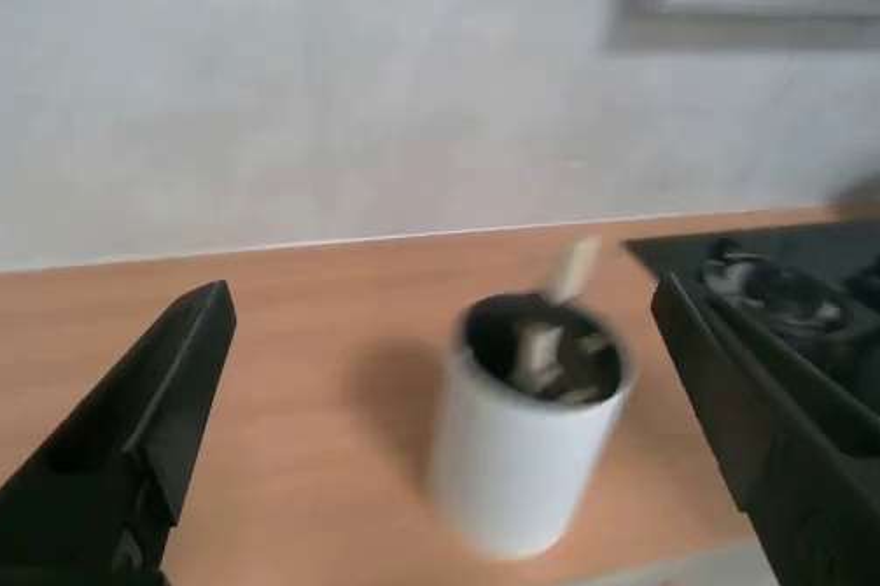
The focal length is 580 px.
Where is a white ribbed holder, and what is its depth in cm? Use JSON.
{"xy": [520, 445], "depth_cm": 42.8}
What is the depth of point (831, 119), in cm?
107.1
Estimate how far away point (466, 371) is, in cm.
42.9
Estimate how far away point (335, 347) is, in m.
0.722
